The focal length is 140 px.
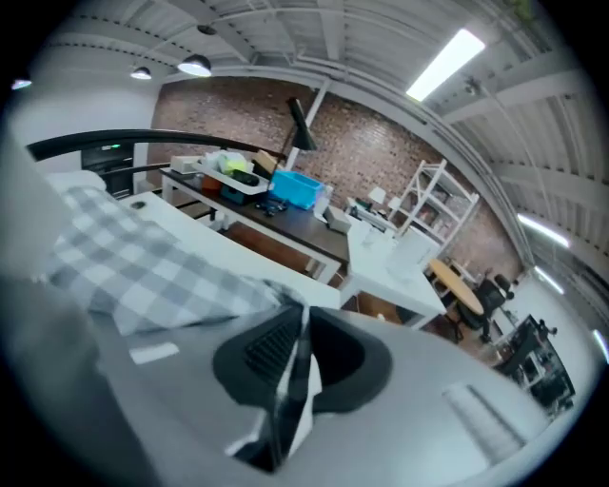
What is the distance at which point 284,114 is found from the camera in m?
2.210

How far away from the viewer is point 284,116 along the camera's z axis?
7.319ft

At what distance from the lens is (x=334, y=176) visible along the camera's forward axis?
2.487m

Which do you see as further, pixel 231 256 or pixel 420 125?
pixel 420 125

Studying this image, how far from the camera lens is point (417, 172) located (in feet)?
6.613

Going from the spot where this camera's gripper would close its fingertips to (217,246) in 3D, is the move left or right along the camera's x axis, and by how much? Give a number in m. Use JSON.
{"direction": "left", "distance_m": 0.230}

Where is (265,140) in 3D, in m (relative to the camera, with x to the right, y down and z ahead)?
(-0.794, -1.911, 2.474)

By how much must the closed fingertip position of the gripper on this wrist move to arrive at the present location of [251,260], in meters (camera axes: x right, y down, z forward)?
(-0.136, 0.008, 0.255)

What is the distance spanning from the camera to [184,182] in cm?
60.0

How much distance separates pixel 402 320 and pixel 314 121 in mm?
3367

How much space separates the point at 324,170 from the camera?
8.147 feet

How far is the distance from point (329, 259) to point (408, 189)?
8.284ft

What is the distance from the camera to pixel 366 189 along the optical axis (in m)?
2.447

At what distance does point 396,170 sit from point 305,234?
99.73 inches

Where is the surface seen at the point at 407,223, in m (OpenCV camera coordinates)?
(1.528, -0.209, 1.898)

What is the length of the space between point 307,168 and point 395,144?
164.9 centimetres

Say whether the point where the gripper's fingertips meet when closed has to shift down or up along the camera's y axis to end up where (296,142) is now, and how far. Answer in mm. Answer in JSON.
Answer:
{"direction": "up", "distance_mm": 489}

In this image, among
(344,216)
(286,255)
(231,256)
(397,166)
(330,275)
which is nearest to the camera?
(231,256)

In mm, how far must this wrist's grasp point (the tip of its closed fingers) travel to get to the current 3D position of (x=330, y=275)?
557

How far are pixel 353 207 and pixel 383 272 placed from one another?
1.238 metres

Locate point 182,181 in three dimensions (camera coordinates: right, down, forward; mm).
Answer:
(-663, -299, 599)

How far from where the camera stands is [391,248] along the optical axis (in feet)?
2.967

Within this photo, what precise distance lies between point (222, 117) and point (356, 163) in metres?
3.121

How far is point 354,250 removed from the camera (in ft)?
2.151

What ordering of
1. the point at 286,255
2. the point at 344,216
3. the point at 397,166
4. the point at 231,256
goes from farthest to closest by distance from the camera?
the point at 397,166 → the point at 286,255 → the point at 344,216 → the point at 231,256

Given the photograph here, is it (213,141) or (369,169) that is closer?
(213,141)
